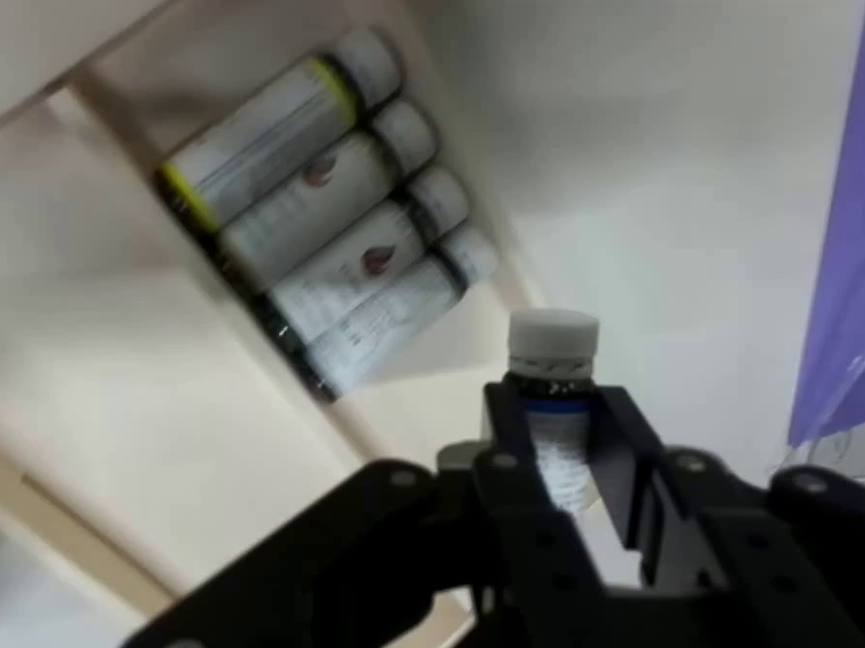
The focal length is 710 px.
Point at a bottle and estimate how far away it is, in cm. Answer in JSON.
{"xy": [559, 442], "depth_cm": 16.8}
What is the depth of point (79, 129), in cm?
19.3
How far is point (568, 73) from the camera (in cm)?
27.3
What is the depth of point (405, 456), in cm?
29.6
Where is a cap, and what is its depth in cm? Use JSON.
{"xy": [554, 335], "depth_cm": 17.4}
